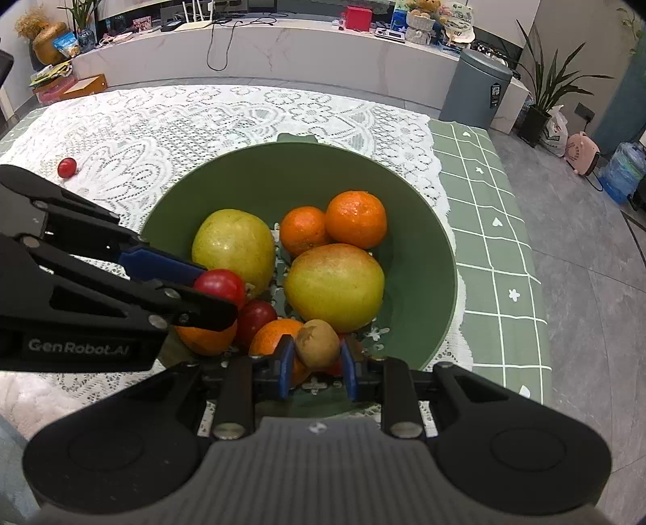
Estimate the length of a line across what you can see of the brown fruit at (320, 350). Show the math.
True size: about 2.5 cm
Opposite edges: (303, 325), (331, 365)
Apparent size = sqrt((331 - 303)^2 + (365 - 325)^2) = 49 px
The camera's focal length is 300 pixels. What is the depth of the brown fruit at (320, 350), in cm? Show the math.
Distance from the camera = focal length * true size / apparent size = 300 * 2.5 / 49 = 15.3 cm
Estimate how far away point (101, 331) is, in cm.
6.7
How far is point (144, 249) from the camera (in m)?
0.137
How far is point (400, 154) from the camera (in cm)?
36.5
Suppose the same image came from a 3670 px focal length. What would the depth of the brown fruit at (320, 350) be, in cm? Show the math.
Distance from the camera = focal length * true size / apparent size = 3670 * 2.5 / 49 = 187.2 cm
